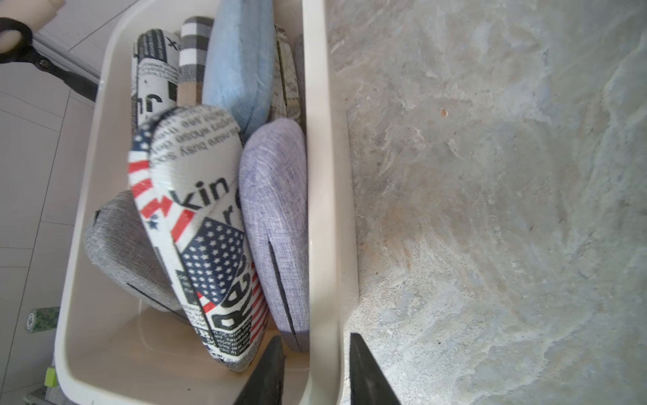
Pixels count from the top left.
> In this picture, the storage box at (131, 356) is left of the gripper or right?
left
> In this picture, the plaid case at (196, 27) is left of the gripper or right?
left
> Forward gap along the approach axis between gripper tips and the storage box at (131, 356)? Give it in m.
approx. 0.04 m
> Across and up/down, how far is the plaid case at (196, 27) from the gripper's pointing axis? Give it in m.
left 0.09 m, up 0.13 m
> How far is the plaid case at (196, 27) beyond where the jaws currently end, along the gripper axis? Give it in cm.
approx. 15 cm
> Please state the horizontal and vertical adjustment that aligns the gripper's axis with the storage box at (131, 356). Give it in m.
left 0.13 m, down 0.07 m
